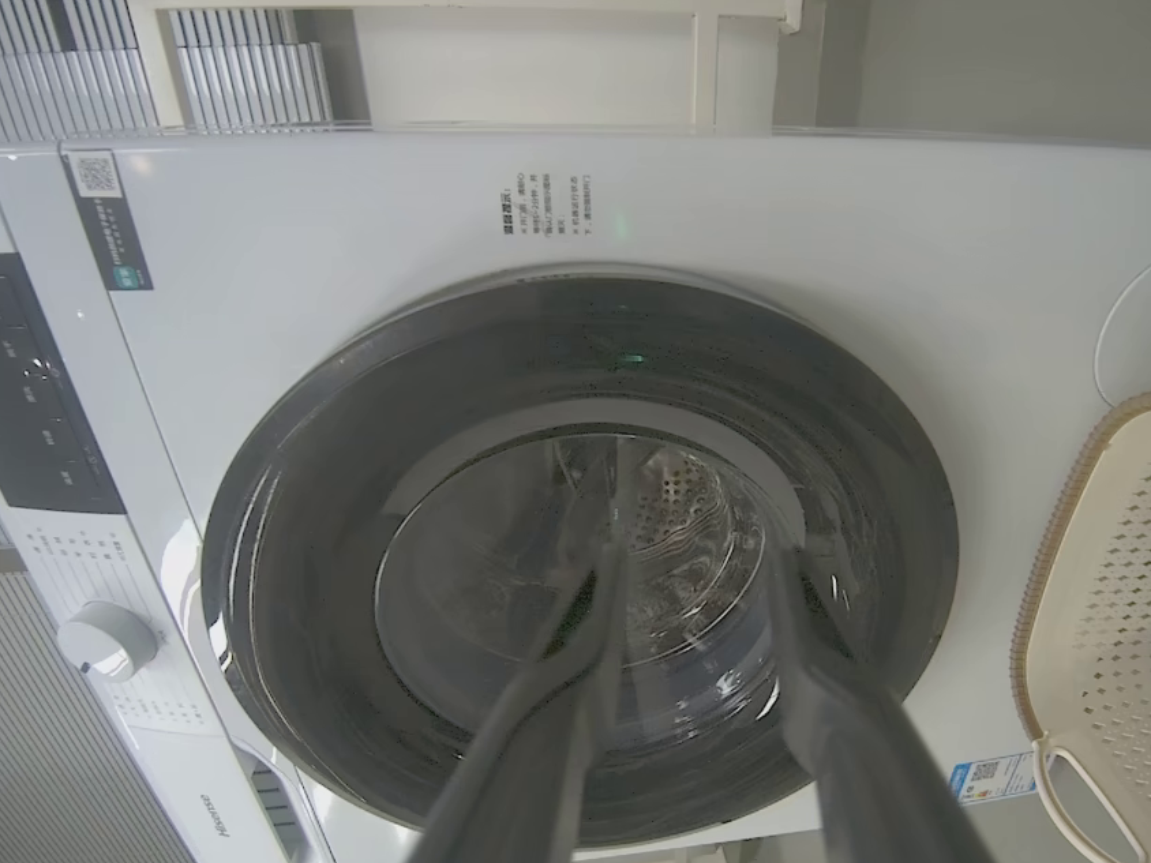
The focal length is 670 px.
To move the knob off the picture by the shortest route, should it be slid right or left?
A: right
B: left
B
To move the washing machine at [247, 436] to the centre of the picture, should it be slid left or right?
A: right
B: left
A
